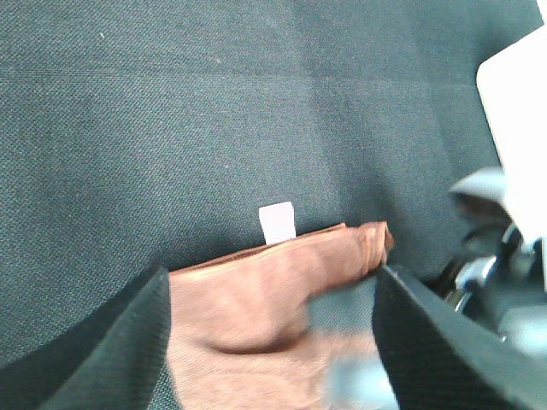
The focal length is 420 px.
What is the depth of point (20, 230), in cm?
22.8
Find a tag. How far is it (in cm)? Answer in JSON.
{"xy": [276, 217], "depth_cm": 30.9}
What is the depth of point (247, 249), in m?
0.287
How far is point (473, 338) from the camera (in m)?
0.081
